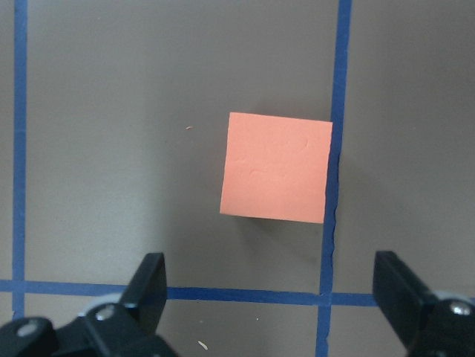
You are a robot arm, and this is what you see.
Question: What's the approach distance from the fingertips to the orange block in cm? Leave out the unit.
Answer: 5.2

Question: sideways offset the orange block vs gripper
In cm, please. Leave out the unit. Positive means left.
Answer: -0.7

